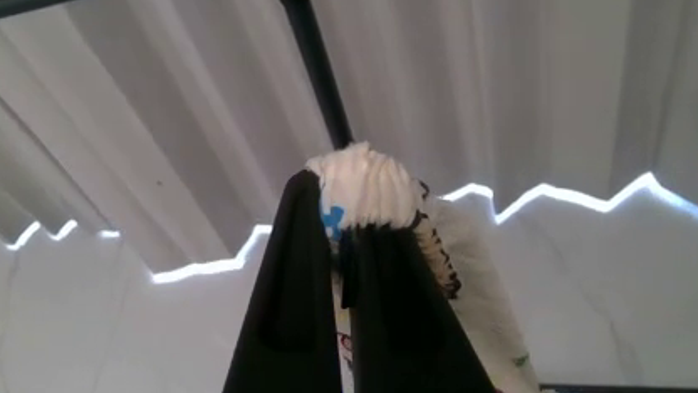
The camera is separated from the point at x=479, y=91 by 50 in.
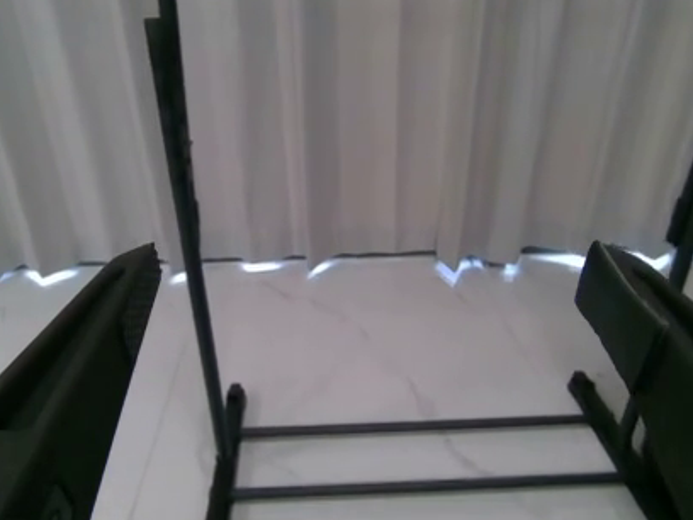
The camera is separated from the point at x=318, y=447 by 40 in.
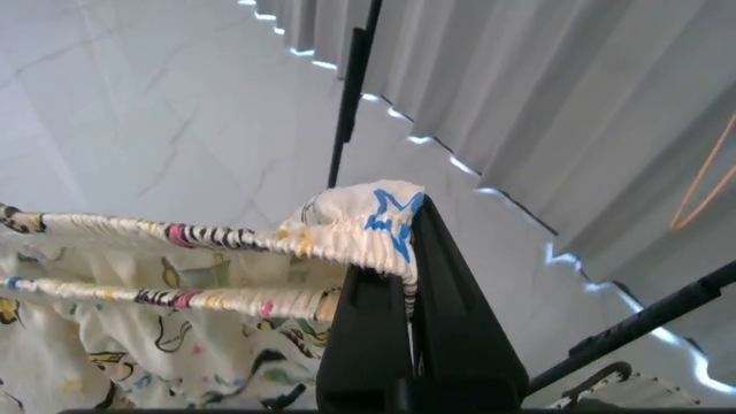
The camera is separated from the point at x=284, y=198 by 54 in.
